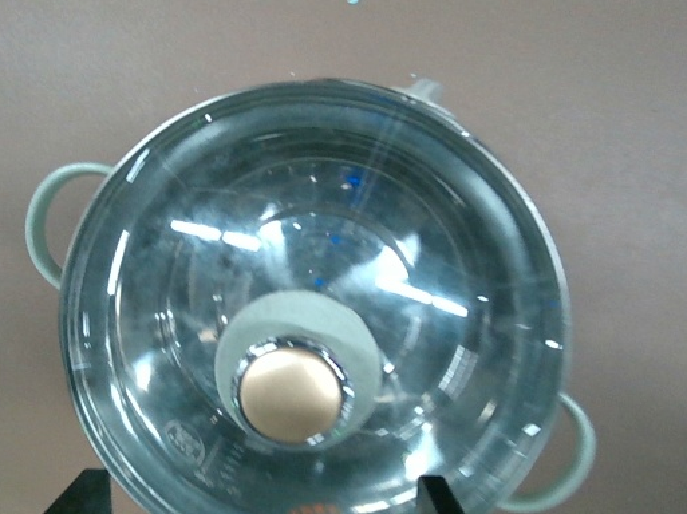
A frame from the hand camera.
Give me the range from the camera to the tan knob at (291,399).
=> Approximately 18.3 centimeters.
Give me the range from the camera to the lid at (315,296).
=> Approximately 20.4 centimeters.
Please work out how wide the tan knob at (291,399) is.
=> Approximately 3.6 centimeters.
